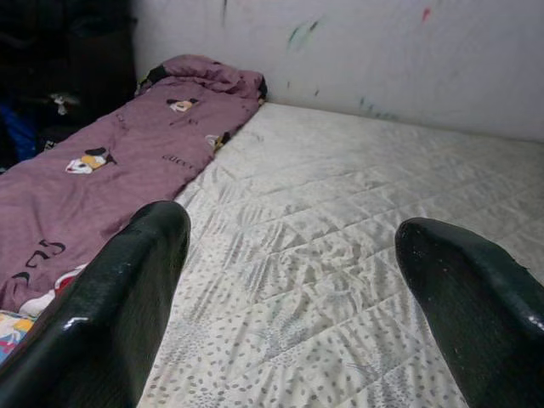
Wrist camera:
<question>What is the depth value of pixel x=121, y=140?</question>
<answer>Around 99.0 cm.</answer>
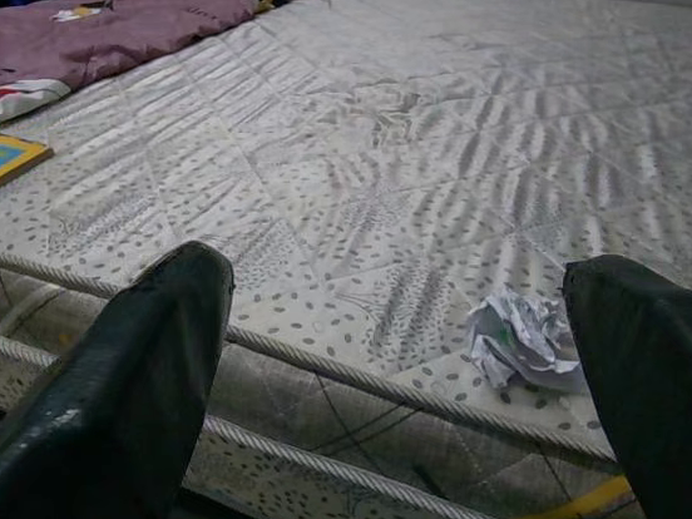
<question>What is the depth value of pixel x=683, y=225?</question>
<answer>Around 49.1 cm.</answer>
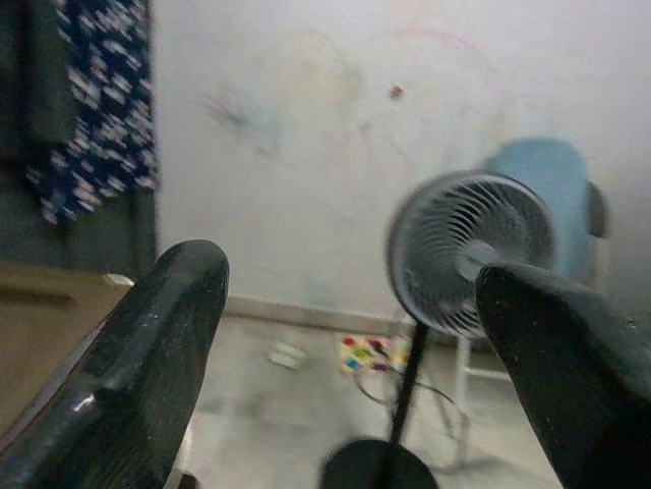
<question>What is the depth value of pixel x=178, y=435?</question>
<answer>Around 7.6 cm.</answer>
